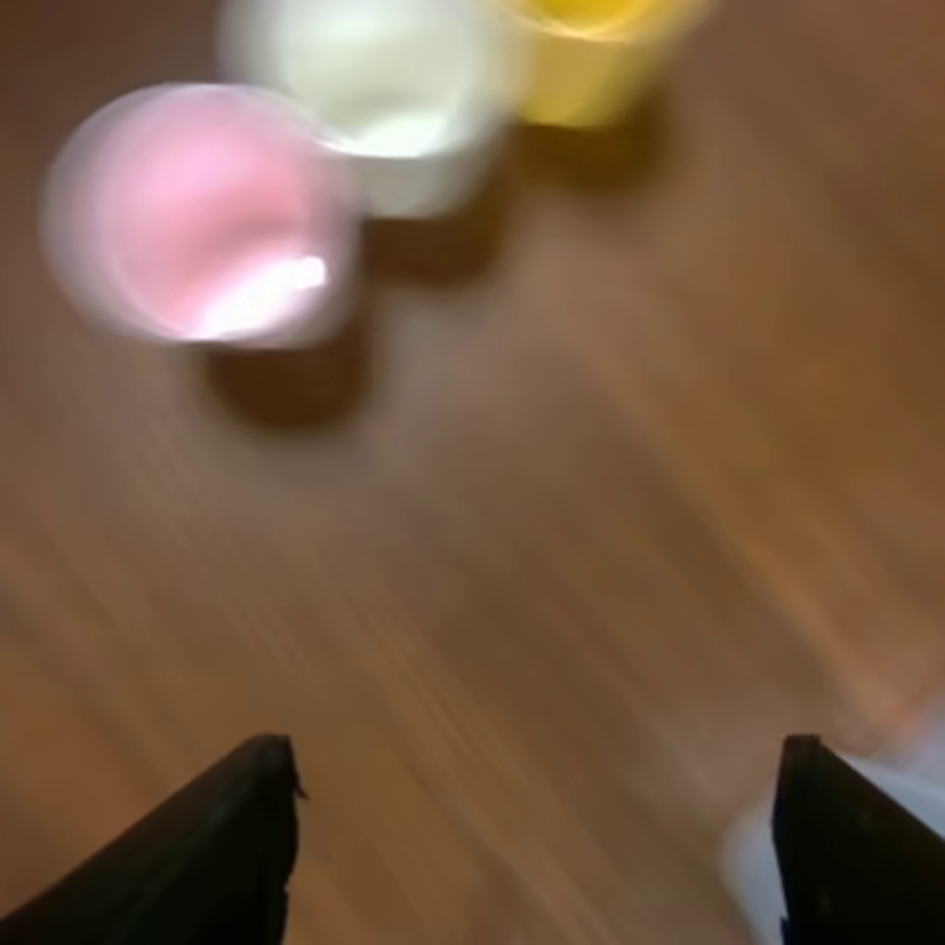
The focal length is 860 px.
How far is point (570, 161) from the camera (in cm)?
35.2
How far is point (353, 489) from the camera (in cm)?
33.5
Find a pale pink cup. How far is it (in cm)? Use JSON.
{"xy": [200, 198], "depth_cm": 29.7}
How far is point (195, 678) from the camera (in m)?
0.325
